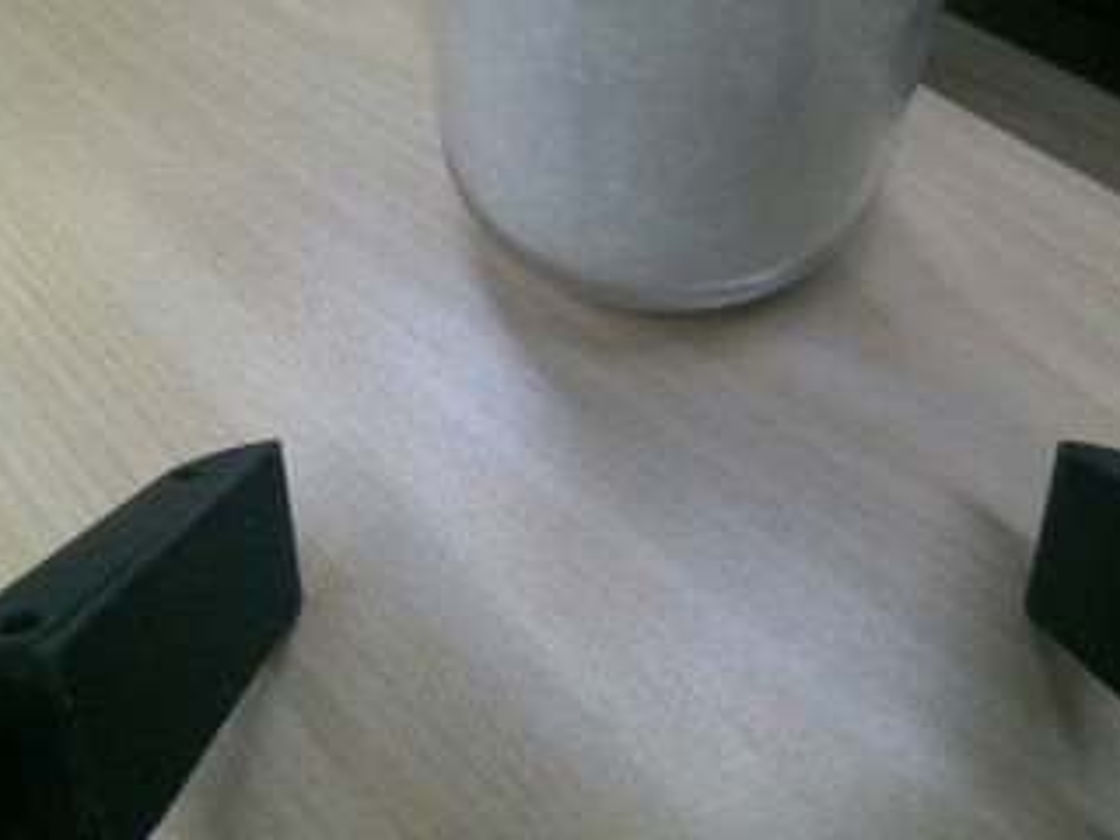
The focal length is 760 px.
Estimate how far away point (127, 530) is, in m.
0.070
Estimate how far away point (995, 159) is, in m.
0.173
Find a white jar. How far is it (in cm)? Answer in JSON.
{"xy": [677, 141], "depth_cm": 11.2}
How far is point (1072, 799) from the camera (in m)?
0.112
